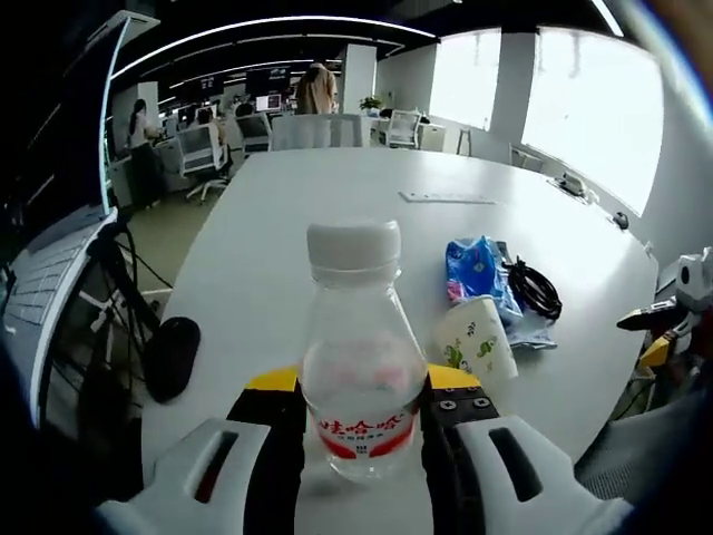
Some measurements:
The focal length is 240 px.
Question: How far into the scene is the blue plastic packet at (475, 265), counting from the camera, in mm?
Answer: 298 millimetres

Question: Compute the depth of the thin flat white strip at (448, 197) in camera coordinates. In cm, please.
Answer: 55.9 centimetres

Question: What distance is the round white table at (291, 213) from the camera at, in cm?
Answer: 43.1 centimetres

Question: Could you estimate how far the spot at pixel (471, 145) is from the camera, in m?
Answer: 1.327 metres

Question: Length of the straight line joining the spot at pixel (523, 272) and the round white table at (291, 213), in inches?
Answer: 16.4 inches

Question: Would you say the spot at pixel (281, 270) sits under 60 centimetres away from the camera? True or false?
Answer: True

